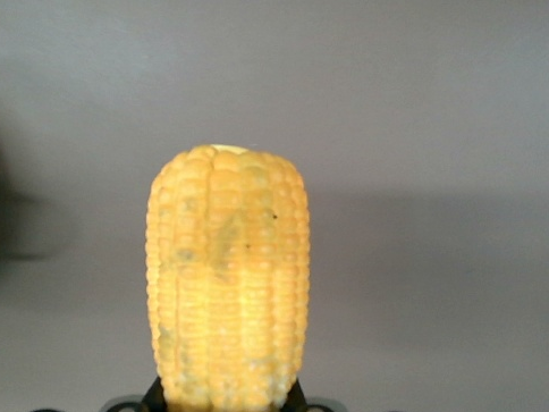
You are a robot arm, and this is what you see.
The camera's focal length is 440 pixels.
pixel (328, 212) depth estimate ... 473 millimeters
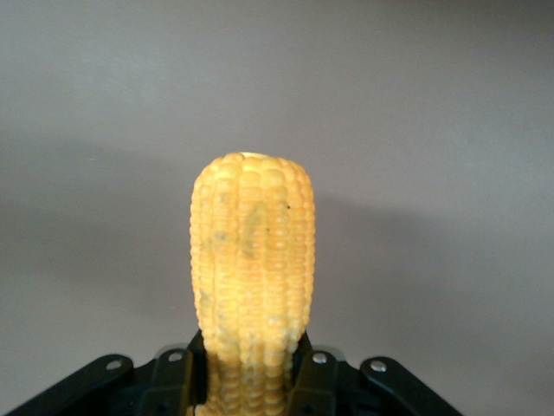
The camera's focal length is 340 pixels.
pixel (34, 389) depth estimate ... 382 millimeters
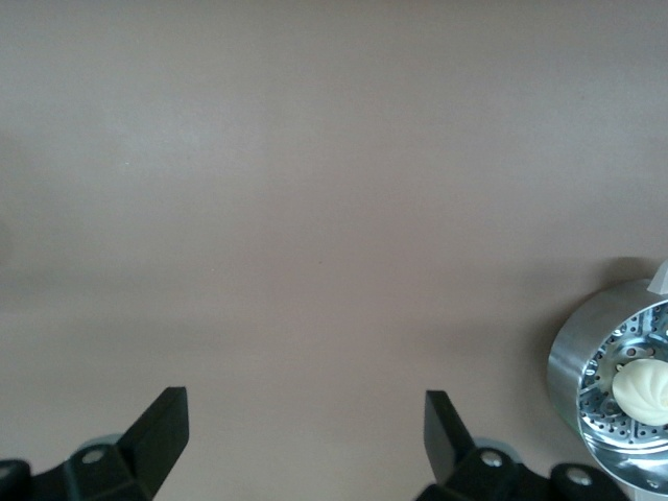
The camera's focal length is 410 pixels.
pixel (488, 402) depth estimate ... 538 millimeters
